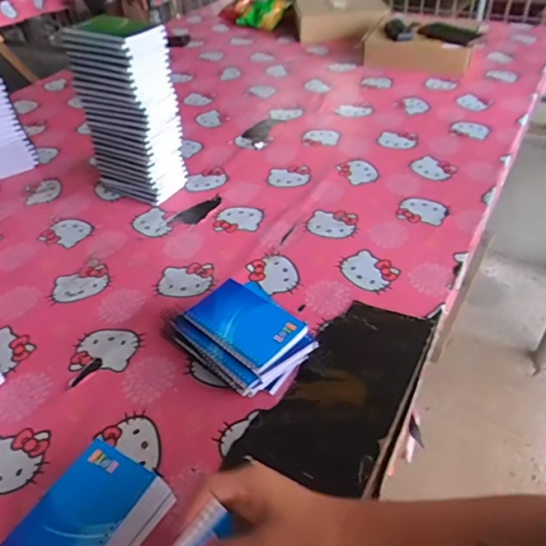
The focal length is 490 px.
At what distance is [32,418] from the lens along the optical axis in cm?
56.5

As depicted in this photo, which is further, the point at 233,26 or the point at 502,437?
the point at 233,26

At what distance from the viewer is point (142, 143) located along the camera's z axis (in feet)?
2.65

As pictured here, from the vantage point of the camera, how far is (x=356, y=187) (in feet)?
2.96

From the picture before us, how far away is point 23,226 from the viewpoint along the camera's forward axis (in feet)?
2.82

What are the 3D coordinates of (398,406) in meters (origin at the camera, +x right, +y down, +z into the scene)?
(0.148, 0.157, 0.572)

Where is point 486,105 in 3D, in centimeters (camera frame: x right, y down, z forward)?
(53.0, -41.5, 121.0)

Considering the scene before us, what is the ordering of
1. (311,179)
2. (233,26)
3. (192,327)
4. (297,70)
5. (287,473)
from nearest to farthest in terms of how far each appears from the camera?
(287,473) → (192,327) → (311,179) → (297,70) → (233,26)

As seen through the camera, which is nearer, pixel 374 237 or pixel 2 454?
pixel 2 454

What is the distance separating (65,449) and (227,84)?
3.533 ft

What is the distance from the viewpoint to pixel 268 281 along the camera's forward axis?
72.1 cm

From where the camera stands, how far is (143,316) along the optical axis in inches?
26.79

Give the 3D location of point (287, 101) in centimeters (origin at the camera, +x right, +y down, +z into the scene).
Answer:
(3.6, -42.8, 121.7)

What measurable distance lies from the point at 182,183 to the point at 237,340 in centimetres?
45.2

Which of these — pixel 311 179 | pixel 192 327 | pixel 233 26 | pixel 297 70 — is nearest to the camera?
pixel 192 327

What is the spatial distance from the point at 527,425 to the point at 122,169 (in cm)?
144.7

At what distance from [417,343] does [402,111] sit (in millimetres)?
706

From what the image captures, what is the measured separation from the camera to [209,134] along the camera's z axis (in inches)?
43.18

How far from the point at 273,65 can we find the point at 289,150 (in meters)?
0.52

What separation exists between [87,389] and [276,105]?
868 mm

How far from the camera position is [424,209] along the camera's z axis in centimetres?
84.7

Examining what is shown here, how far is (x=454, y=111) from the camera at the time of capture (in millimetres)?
1133

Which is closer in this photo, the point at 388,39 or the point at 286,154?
the point at 286,154
